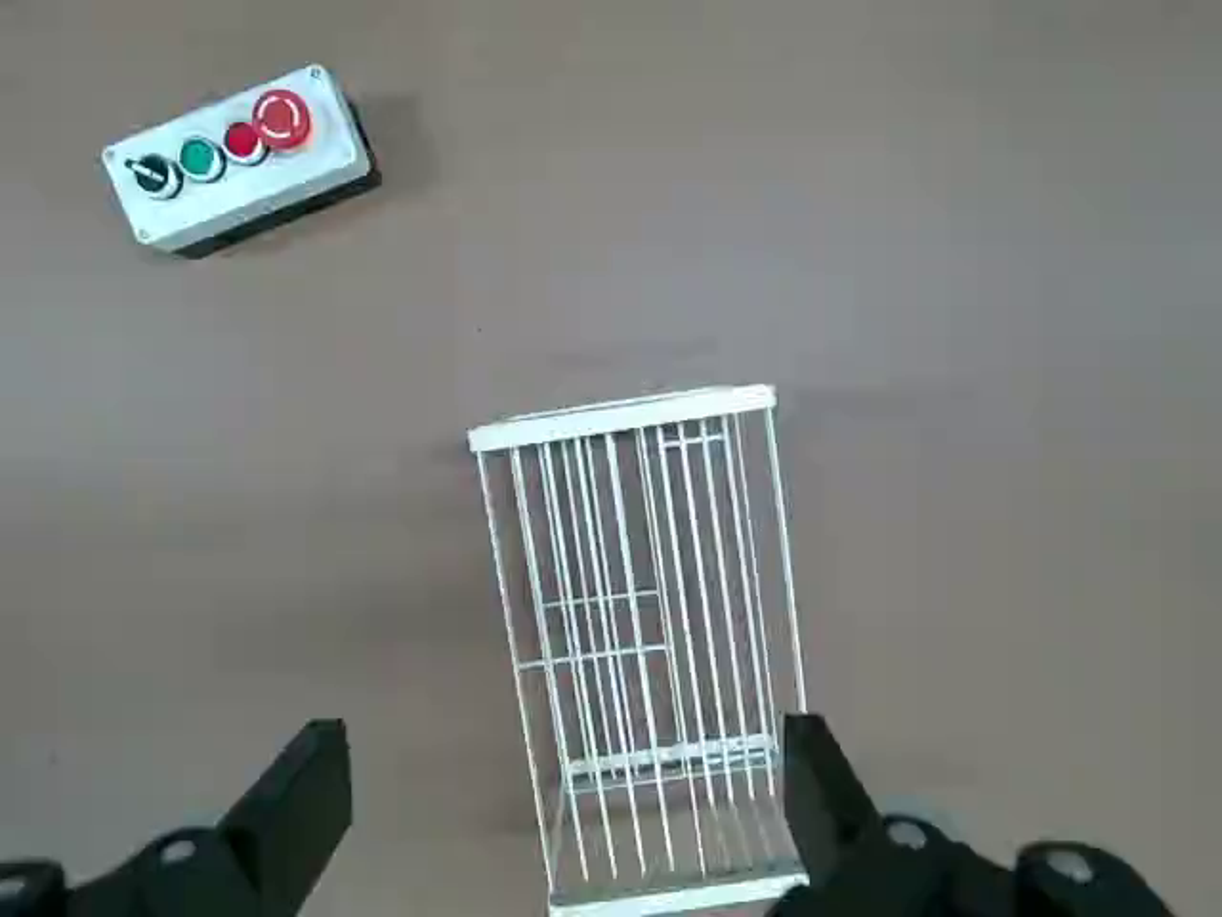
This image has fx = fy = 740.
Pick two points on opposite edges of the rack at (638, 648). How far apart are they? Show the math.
Actual size ≈ 24.1 cm
Edges: (514, 678), (798, 636)
Size in pixels = √((798 - 514)² + (678 - 636)²) = 287 px
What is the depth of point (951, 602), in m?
0.615
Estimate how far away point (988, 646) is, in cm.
61.9
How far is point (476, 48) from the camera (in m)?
0.570
